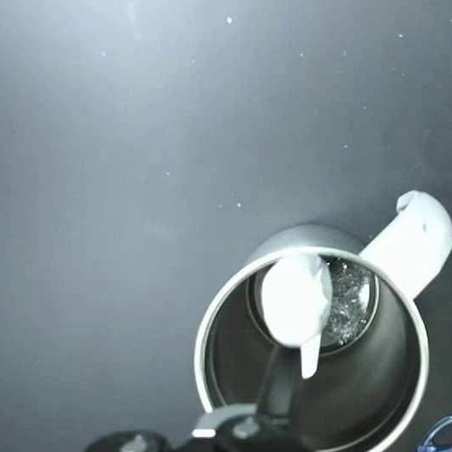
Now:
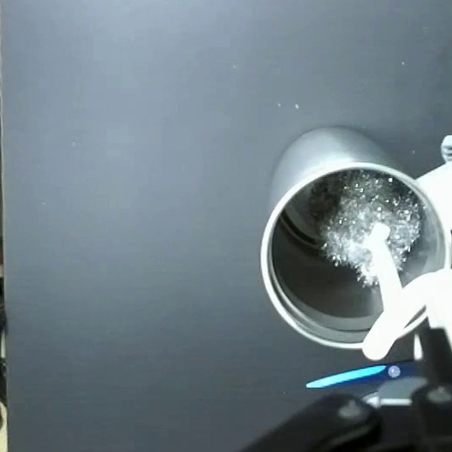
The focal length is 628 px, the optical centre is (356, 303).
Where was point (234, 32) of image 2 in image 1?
[163, 139]
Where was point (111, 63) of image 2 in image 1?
[39, 187]
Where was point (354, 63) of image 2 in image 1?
[294, 153]
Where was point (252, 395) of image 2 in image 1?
out of view
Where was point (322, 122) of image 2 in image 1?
[268, 218]
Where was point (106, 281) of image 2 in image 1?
[58, 413]
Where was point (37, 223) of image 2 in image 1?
out of view
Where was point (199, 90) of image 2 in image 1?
[133, 202]
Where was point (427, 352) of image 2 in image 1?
on the gripper
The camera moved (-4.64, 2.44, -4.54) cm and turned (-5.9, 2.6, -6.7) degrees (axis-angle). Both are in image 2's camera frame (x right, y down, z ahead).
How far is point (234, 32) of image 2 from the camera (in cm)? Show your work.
In image 1: (163, 139)
Lens distortion: small
Without the rotation = (163, 139) rotated by (5.9, -2.6, 6.7) degrees = (149, 40)
Parallax in x = 149 - 234 = -85 px
Pixels from centre = 149 - 356 = -207 px
Depth = (focal length * move right - pixels from centre * move ahead) / parallax = (628 * (-4.64) - (-207) * (-4.54)) / (-85) = (-2913.92 - 939.78) / (-85) = -3853.7 / (-85) = 45.3 cm
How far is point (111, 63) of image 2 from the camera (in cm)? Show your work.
In image 1: (39, 187)
Lens distortion: small
Without the rotation = (39, 187) rotated by (5.9, -2.6, 6.7) degrees = (13, 75)
Parallax in x = 13 - 111 = -98 px
Pixels from centre = 13 - 356 = -343 px
Depth = (focal length * move right - pixels from centre * move ahead) / parallax = (628 * (-4.64) - (-343) * (-4.54)) / (-98) = (-2913.92 - 1557.22) / (-98) = -4471.14 / (-98) = 45.6 cm
